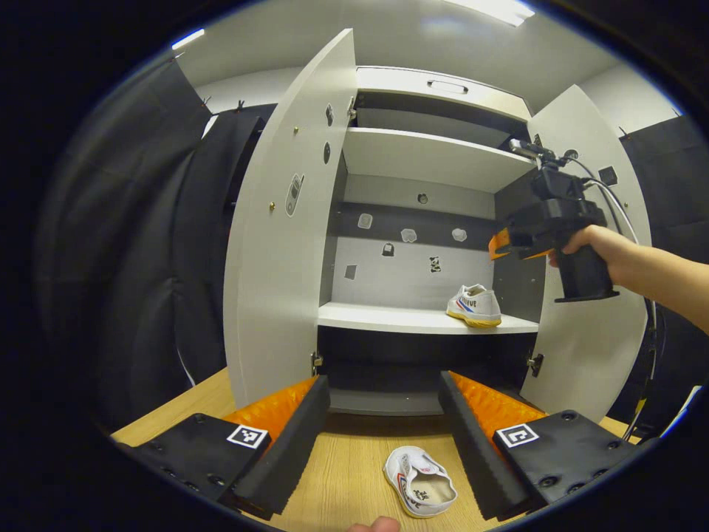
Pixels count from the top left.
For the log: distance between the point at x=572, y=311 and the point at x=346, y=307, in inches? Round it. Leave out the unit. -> 20
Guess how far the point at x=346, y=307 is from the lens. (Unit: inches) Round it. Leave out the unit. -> 23
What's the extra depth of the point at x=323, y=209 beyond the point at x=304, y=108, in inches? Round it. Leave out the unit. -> 8
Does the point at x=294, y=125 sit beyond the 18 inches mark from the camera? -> no
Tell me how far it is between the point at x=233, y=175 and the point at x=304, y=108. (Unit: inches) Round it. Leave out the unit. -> 34
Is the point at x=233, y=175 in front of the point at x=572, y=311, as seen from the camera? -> no
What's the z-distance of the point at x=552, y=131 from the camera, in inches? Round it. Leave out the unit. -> 12
